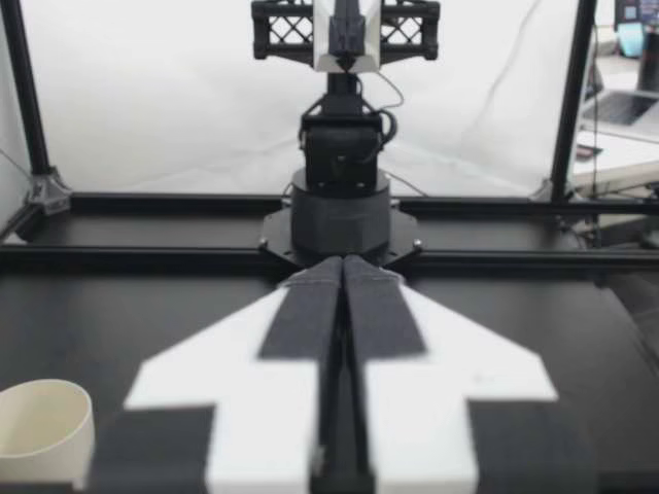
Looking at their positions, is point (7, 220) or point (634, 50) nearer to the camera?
point (7, 220)

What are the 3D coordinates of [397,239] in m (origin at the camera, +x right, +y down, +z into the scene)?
(0.050, -0.003, 0.692)

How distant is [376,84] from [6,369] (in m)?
0.54

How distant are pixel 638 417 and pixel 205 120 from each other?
1.903 feet

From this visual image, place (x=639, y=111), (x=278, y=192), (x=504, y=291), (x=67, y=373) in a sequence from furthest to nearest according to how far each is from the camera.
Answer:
(x=639, y=111)
(x=278, y=192)
(x=504, y=291)
(x=67, y=373)

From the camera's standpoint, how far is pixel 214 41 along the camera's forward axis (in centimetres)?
77.2

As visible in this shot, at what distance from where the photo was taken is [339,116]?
1.971ft

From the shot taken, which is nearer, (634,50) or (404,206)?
(404,206)

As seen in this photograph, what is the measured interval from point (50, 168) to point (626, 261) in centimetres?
63.7

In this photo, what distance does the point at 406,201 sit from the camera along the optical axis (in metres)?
0.79

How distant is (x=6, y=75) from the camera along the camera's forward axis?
2.270 ft

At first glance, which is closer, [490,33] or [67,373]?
[67,373]

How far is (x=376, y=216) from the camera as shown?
651 millimetres

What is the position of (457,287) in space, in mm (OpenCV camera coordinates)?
(106, 45, 648)

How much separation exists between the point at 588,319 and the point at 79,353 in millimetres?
446

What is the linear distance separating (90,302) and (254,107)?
329 millimetres

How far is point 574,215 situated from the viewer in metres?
0.79

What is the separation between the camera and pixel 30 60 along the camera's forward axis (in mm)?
714

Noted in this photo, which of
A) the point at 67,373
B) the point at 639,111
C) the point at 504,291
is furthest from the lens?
the point at 639,111

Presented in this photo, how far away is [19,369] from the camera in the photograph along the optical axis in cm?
51.5

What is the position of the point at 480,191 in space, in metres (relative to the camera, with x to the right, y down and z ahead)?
(0.171, -0.067, 0.867)

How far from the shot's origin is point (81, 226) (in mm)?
722

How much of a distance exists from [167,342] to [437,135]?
0.47 metres
